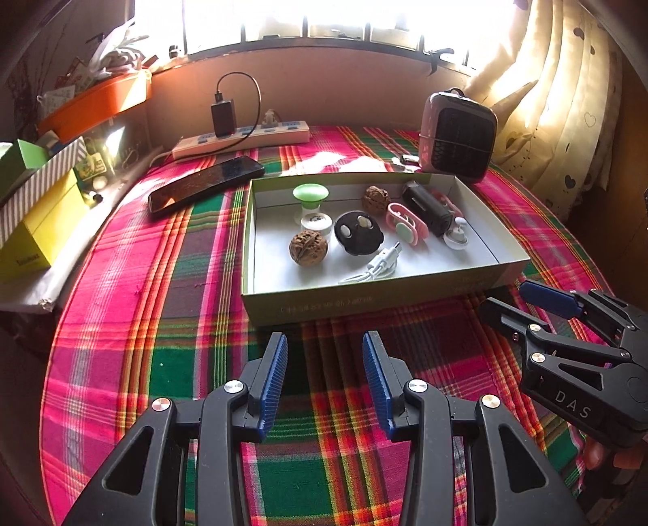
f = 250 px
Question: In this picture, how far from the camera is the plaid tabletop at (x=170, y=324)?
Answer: 6.3 inches

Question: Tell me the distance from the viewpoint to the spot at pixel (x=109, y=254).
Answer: 8.2 inches

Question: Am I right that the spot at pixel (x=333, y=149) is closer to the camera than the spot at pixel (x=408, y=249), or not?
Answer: No

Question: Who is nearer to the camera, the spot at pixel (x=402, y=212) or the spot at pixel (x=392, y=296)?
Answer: The spot at pixel (x=392, y=296)

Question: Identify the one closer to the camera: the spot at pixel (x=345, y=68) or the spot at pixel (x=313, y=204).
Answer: The spot at pixel (x=313, y=204)

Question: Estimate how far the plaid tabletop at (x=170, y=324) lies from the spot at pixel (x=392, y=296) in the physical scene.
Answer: 6.4 inches

